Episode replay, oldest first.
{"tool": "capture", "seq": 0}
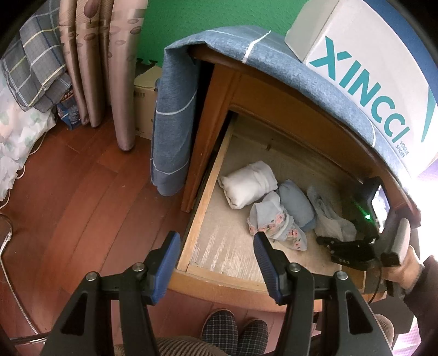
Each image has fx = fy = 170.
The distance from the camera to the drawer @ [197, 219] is 18.2 centimeters.
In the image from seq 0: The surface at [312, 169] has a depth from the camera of 35.8 centimeters.
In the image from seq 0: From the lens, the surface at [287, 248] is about 26.3 centimeters away.
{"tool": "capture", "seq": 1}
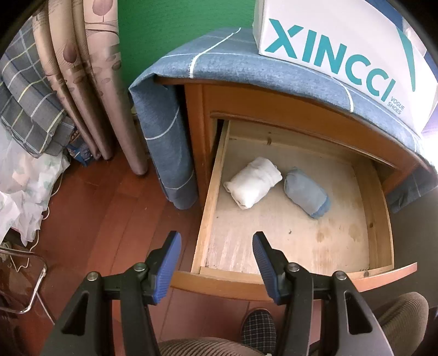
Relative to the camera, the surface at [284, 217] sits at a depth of 26.8 centimeters.
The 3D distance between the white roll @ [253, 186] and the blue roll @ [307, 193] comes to 9.3 centimeters.
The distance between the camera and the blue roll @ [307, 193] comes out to 24.7 centimeters.
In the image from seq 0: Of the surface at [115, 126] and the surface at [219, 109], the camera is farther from the surface at [115, 126].
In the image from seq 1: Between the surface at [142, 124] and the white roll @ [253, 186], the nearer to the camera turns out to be the surface at [142, 124].
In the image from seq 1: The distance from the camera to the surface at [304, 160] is 32.9 centimeters.
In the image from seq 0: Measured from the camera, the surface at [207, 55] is 10.4 centimeters away.
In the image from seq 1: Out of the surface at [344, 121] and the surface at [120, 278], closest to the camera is the surface at [120, 278].
